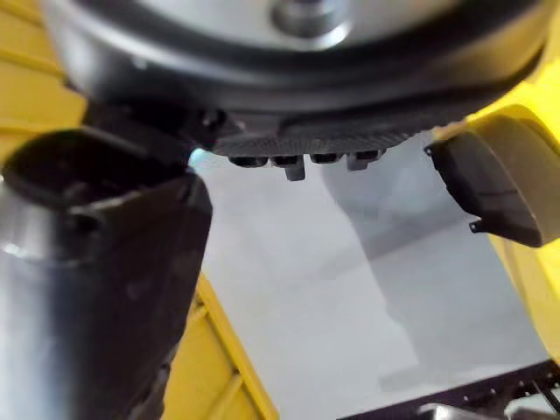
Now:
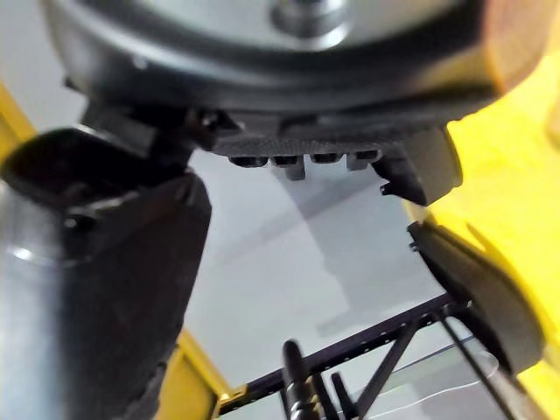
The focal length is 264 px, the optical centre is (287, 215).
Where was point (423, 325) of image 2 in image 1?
[520, 395]
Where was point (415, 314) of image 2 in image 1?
[508, 381]
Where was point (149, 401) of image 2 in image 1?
on the gripper
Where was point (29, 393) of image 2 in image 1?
moved
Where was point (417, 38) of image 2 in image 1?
on the gripper
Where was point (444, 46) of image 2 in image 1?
on the gripper
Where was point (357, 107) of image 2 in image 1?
on the gripper
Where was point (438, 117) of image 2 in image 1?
on the gripper
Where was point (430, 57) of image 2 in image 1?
on the gripper
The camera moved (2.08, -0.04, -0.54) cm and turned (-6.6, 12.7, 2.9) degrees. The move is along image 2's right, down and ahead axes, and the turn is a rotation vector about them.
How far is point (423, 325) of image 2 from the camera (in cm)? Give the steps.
Same point in image 1: (520, 395)
Lens distortion: small
Without the rotation = (520, 395) rotated by (6.6, -12.7, -2.9) degrees = (428, 324)
Shift in x = 428 − 423 = 5 px, too small to triangulate
Depth by eye ≈ 63.8 cm
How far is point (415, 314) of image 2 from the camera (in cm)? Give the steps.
Same point in image 1: (508, 381)
Lens distortion: small
Without the rotation = (508, 381) rotated by (6.6, -12.7, -2.9) degrees = (420, 315)
Shift in x = 420 − 415 = 5 px, too small to triangulate
Depth by eye ≈ 64.3 cm
